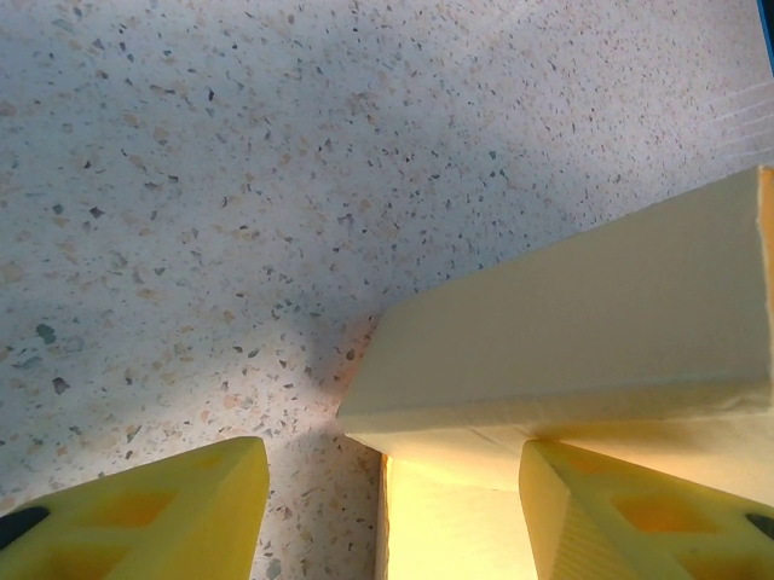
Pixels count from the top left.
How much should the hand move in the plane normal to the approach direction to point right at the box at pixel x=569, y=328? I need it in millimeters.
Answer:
right by 34, up by 25
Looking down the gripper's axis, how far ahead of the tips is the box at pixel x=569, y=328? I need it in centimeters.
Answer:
1
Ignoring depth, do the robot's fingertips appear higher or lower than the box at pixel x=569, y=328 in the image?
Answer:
lower
